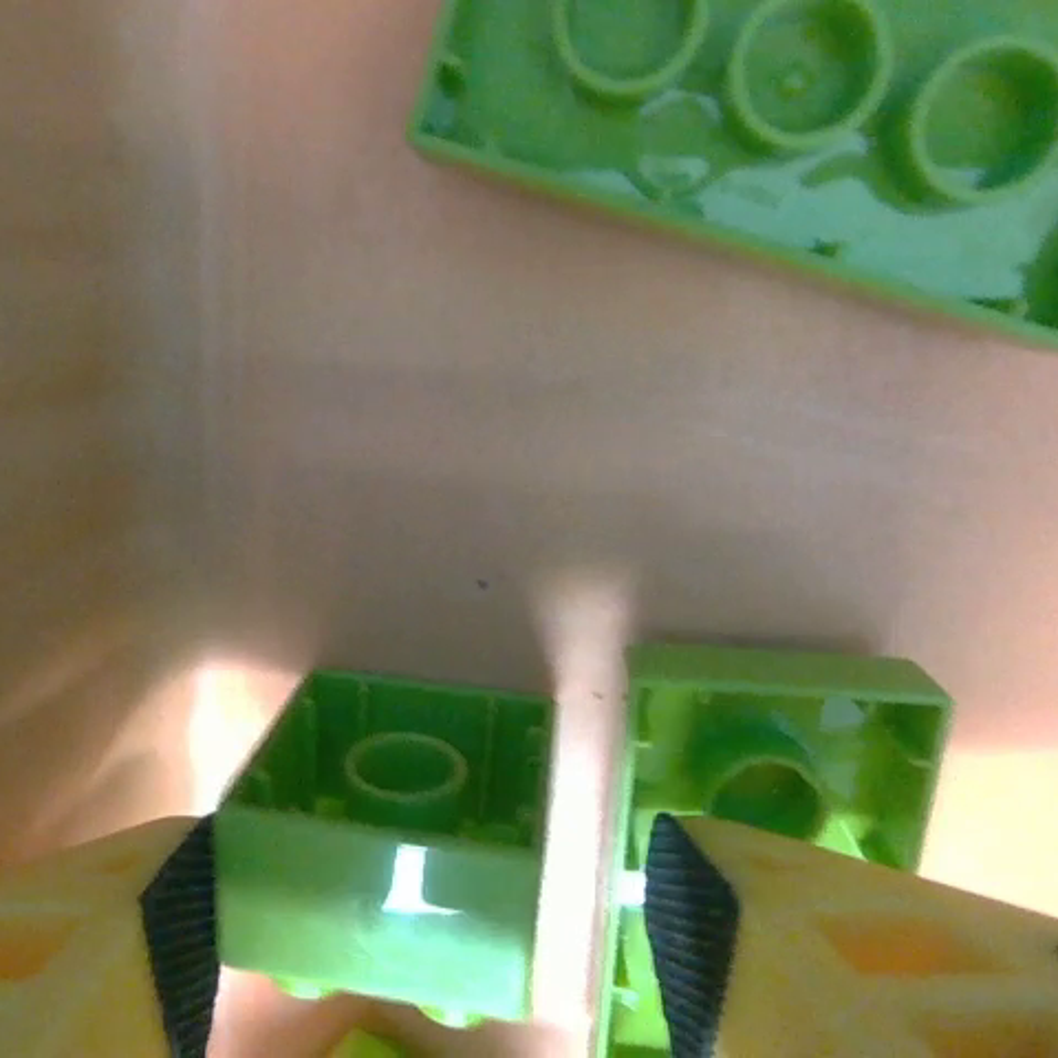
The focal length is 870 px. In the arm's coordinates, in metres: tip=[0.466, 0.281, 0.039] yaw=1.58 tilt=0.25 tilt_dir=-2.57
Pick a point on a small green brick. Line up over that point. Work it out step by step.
Small green brick: pixel (386, 807)
Where the gripper would land: (434, 858)
Error right in the picture ≈ -0.004 m
Error up in the picture ≈ 0.007 m
Picture right, in the arm's axes = (cos(yaw), sin(yaw)) = (cos(1.58), sin(1.58)) = (-0.009, 1.000)
Picture up, in the arm's axes = (-sin(yaw), cos(yaw)) = (-1.000, -0.009)
Move = error right × picture right + error up × picture up = -0.004 × (-0.009, 1.000) + 0.007 × (-1.000, -0.009) = (-0.007, -0.004) m
New position = tip + move = (0.466, 0.281) + (-0.007, -0.004) = (0.459, 0.277) m
Distance to move = √((-0.007)² + (-0.004)²) = 0.008 m
Lined up before moving (within 0.02 m)? 0.008 < 0.02, so yes
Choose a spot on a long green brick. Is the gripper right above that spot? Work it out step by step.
Long green brick: pixel (772, 131)
Where the gripper would land: (434, 858)
Error right in the picture ≈ 0.032 m
Error up in the picture ≈ 0.073 m
Picture right, in the arm's axes = (cos(yaw), sin(yaw)) = (cos(1.58), sin(1.58)) = (-0.009, 1.000)
Picture up, in the arm's axes = (-sin(yaw), cos(yaw)) = (-1.000, -0.009)
Move = error right × picture right + error up × picture up = 0.032 × (-0.009, 1.000) + 0.073 × (-1.000, -0.009) = (-0.073, 0.031) m
New position = tip + move = (0.466, 0.281) + (-0.073, 0.031) = (0.393, 0.312) m
Distance to move = √((-0.073)² + 0.031²) = 0.079 m
Lined up (within 0.02 m)? 0.079 ≥ 0.02, so no
